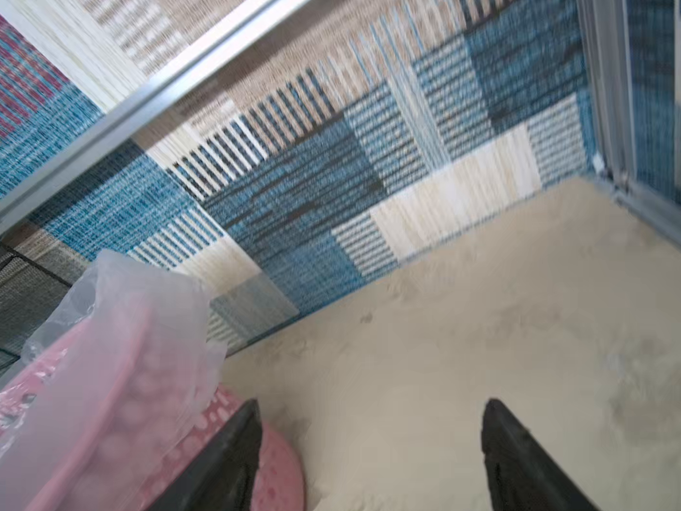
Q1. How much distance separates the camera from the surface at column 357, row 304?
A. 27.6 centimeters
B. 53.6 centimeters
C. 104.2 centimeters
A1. B

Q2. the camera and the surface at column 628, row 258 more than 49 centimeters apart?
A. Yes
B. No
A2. B

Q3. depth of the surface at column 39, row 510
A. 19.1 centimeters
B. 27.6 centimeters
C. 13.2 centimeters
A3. A

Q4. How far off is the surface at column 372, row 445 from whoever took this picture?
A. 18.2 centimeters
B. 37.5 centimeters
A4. B

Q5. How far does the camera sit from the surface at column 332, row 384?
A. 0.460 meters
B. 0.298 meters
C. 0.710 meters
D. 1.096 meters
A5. A

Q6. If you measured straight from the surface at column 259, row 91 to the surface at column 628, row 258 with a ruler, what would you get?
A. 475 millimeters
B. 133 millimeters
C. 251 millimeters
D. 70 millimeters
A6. A

